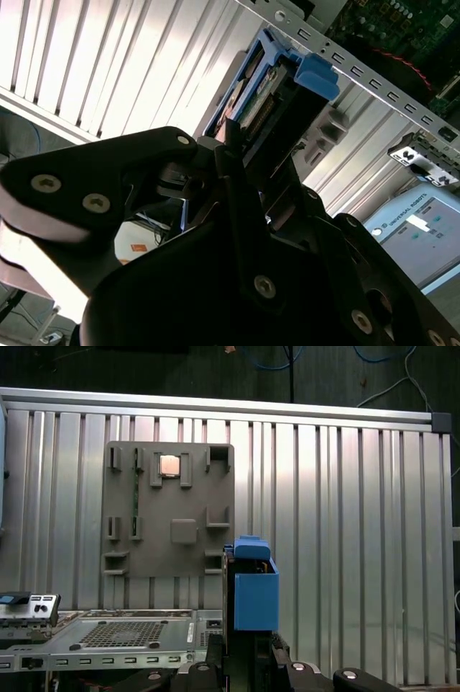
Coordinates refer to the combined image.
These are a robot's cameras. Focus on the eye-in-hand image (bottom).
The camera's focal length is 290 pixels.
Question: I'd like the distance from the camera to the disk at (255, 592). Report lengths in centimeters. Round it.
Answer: ~12cm

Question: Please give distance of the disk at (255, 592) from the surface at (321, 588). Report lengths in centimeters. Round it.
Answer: ~40cm

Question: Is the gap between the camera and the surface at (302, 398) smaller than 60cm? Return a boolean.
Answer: false

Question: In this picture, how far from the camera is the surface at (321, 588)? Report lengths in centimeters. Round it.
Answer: ~48cm

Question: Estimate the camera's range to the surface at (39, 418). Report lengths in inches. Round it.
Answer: ~18in

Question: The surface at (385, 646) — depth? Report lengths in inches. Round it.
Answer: ~19in

